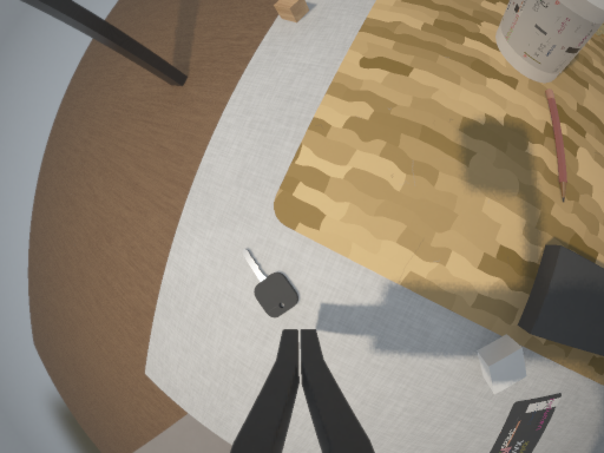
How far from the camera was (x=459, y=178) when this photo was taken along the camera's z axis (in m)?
0.138

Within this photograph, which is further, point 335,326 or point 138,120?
point 138,120

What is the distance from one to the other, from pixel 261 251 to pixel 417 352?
0.128 meters

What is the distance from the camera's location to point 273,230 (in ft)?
0.578

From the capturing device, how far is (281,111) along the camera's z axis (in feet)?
0.584

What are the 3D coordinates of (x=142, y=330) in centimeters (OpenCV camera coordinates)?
(-103.0, 67.3, 133.6)

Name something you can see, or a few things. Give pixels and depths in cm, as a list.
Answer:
- box (566, 300): 9.3 cm
- pencil (558, 142): 10.7 cm
- card (517, 415): 10.9 cm
- key (273, 289): 17.1 cm
- cube (291, 10): 16.3 cm
- block (501, 363): 10.2 cm

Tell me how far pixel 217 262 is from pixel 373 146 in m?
0.141

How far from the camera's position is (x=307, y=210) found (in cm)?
16.7

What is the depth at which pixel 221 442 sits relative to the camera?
0.975m

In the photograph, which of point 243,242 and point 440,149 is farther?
point 243,242

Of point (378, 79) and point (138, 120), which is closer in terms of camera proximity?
point (378, 79)

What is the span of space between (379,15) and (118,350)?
7.379ft

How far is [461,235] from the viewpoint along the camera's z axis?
13.7 cm

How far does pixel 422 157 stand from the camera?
0.477 ft

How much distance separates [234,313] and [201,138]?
1.256 meters

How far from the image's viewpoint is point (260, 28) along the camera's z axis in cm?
115.4

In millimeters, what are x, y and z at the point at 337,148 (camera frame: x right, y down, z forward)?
(24, -52, 163)
